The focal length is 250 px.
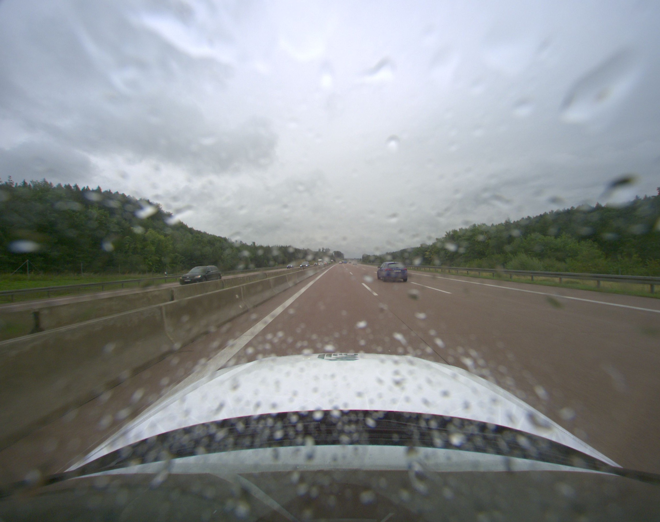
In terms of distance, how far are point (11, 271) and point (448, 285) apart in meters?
41.8

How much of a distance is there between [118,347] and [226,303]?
10.9 ft

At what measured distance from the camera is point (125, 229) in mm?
42750

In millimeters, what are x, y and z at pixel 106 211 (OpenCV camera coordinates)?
(-35018, -7203, 37944)

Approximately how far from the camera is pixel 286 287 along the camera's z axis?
1376cm

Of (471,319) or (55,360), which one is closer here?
(55,360)

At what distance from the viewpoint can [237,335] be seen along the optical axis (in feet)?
16.7

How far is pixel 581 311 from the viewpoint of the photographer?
706 centimetres

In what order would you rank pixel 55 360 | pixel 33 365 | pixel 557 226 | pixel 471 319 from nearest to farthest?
1. pixel 33 365
2. pixel 55 360
3. pixel 471 319
4. pixel 557 226

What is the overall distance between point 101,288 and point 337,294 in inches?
935

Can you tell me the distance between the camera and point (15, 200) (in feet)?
88.7

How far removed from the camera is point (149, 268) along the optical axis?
160 ft

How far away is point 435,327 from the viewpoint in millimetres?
5571

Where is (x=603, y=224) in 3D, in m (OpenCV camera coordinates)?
(53.90, -6.87, 49.54)

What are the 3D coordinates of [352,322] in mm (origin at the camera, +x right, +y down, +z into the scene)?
(451, 1523, 6093)

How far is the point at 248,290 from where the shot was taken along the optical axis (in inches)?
334

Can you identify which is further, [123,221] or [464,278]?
[123,221]

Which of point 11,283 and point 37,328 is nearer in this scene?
point 37,328

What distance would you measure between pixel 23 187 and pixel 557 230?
93141mm

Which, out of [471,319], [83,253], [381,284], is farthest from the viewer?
[83,253]

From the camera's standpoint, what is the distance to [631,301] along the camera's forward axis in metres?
8.49

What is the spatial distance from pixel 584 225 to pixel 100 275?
82968 mm

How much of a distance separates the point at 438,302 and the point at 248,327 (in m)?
6.49
